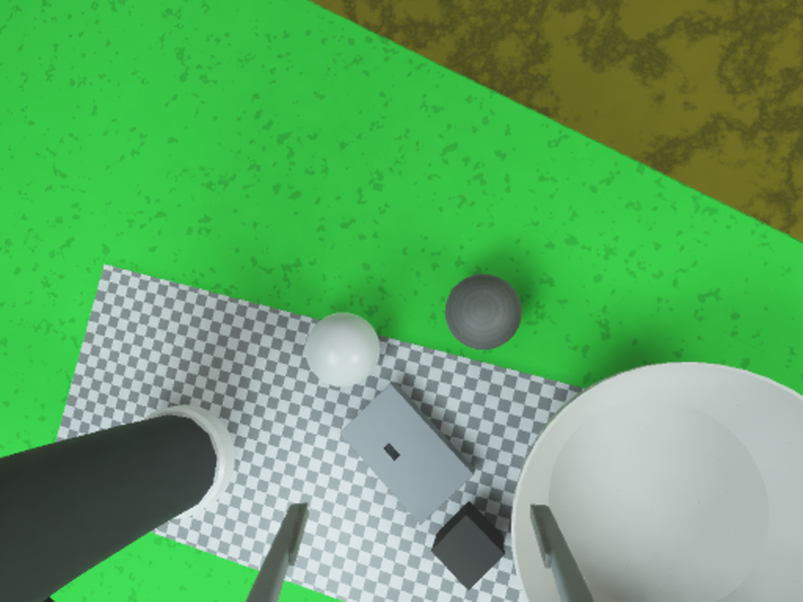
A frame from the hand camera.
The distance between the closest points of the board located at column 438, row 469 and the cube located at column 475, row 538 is 1.4 centimetres.
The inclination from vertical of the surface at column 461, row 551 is 90 degrees.
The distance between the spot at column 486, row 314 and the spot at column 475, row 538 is 15.8 centimetres.
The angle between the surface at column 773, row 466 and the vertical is 33 degrees.
